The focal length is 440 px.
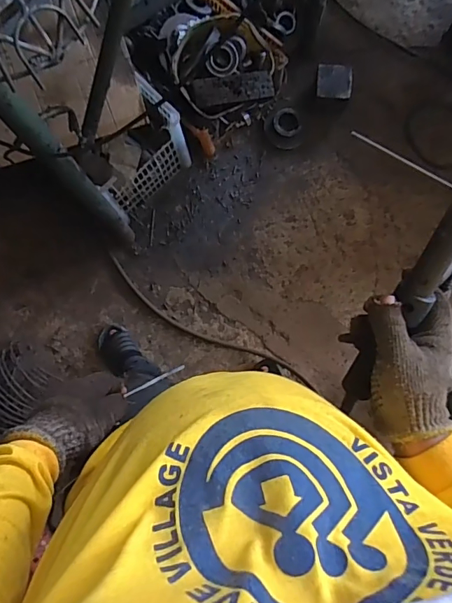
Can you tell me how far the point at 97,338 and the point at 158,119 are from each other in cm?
63.0

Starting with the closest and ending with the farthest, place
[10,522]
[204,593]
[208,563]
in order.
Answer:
1. [204,593]
2. [208,563]
3. [10,522]

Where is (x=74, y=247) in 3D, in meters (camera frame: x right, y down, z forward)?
(-0.449, -0.159, 1.316)

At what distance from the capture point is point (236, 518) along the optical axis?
0.244 metres

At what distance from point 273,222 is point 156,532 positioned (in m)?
1.146

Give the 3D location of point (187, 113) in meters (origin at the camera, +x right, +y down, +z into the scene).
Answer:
(-0.111, -0.536, 1.267)

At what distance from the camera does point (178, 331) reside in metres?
1.289

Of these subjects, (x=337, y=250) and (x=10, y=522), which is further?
(x=337, y=250)

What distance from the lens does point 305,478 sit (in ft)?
0.867

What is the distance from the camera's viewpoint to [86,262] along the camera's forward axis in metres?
1.320

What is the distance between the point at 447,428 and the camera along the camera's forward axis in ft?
1.251

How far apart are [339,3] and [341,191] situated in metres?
0.569

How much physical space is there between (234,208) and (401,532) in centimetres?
114.3

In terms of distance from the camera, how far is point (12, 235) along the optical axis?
4.332 ft

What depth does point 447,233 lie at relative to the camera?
36.2 centimetres

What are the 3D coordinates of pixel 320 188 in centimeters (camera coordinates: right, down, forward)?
(28.0, -33.3, 130.8)

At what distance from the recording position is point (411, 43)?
1.371 metres

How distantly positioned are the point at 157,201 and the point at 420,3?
1.010 metres

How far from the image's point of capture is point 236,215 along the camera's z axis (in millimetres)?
1322

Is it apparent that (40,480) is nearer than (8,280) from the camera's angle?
Yes

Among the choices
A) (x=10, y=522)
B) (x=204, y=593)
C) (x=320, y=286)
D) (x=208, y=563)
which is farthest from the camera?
(x=320, y=286)

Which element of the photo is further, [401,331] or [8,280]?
[8,280]

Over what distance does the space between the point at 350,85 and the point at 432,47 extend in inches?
13.09
